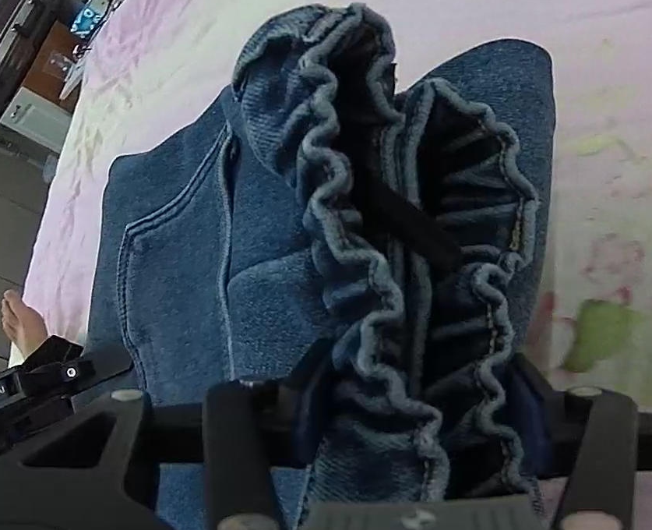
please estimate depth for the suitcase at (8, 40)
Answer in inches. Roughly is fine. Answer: 66 in
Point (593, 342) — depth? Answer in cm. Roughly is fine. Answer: 26 cm
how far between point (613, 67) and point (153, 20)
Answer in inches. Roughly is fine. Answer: 34 in
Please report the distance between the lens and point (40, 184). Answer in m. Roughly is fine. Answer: 2.84 m
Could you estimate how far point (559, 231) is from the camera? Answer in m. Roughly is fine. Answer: 0.29 m
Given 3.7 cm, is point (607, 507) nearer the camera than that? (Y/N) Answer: N
